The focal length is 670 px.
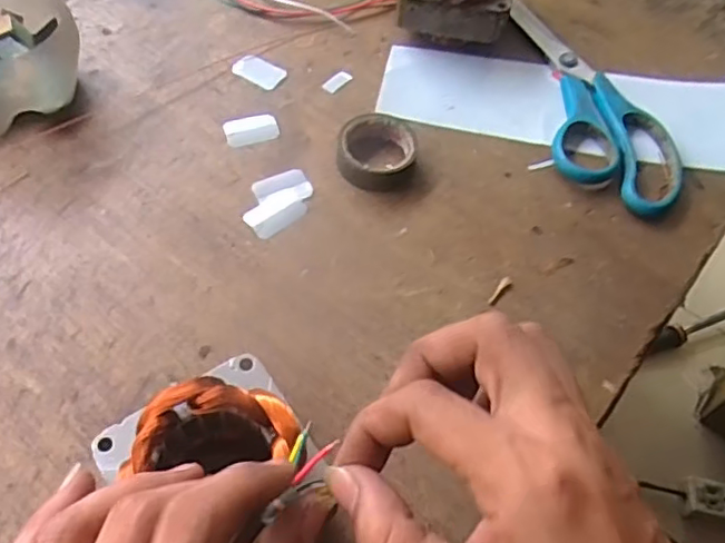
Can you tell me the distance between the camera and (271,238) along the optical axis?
1.225 ft

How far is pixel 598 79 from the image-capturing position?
0.460 metres

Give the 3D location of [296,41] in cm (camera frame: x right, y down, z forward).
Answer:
(-4.7, -16.3, 47.1)

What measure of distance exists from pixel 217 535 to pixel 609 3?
0.496 meters

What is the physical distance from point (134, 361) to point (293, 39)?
0.263 meters

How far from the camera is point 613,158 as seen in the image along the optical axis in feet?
1.377

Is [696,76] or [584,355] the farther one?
[696,76]

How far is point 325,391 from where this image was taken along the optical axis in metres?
0.326

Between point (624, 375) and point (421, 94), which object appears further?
point (421, 94)

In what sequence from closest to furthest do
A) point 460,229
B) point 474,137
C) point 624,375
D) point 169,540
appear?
point 169,540 < point 624,375 < point 460,229 < point 474,137

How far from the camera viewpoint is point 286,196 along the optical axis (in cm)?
38.9

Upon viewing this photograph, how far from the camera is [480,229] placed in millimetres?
388

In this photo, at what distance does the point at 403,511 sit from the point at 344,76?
1.030 feet

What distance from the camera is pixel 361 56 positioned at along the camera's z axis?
18.34 inches

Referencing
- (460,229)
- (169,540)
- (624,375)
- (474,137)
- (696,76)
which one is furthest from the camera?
(696,76)

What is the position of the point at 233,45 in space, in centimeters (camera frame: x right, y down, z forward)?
(-9.0, -15.8, 46.3)

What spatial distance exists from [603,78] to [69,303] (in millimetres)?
369

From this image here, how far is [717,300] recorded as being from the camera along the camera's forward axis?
101.1 cm

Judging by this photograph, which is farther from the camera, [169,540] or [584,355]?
[584,355]

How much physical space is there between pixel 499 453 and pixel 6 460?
223mm

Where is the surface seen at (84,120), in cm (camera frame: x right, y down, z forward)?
(-17.3, -9.4, 40.9)

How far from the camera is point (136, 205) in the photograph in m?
0.378

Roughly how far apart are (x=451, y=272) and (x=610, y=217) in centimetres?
10.9
